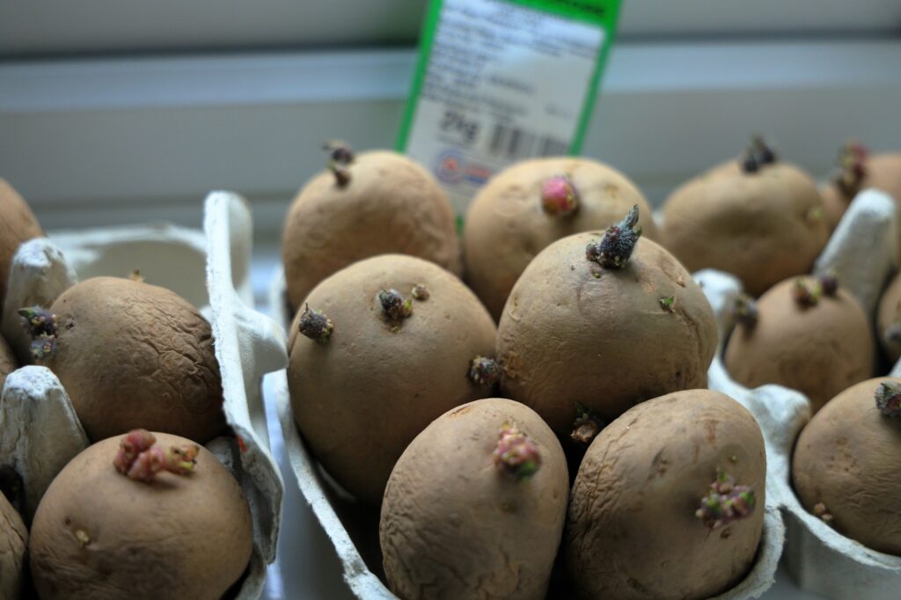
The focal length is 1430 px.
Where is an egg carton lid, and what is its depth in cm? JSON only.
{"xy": [348, 531], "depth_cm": 35.0}
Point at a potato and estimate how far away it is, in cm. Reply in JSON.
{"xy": [383, 364], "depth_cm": 33.4}
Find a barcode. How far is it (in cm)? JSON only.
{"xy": [523, 143], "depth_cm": 44.3}
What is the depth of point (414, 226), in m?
0.38
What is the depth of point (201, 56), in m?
0.46
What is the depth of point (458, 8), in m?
0.44
